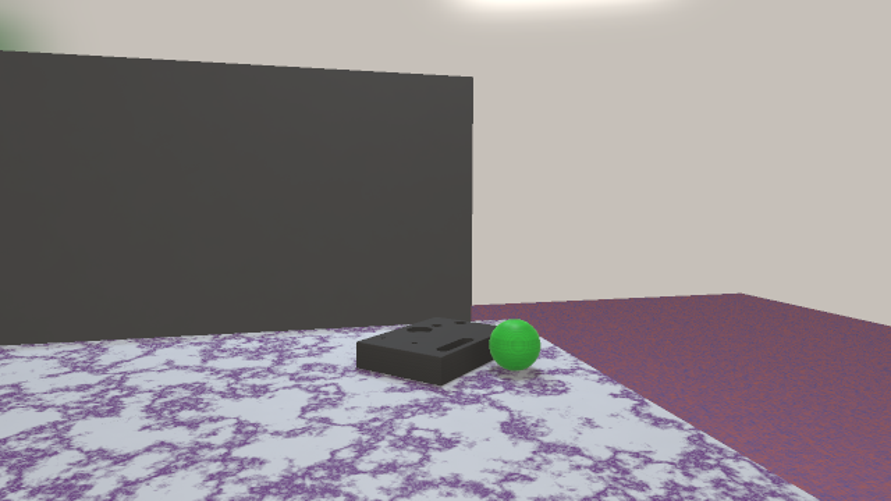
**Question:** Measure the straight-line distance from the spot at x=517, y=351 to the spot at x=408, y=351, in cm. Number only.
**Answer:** 13.5

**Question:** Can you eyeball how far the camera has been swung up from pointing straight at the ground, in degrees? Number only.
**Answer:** 85

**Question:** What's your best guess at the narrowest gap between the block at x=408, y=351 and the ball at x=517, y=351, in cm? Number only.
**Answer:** 1.1

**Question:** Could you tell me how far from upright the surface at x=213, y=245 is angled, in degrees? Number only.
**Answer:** 0

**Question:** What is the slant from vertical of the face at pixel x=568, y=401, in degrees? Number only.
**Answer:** 90

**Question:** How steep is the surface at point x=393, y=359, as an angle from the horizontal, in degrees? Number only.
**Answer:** 90

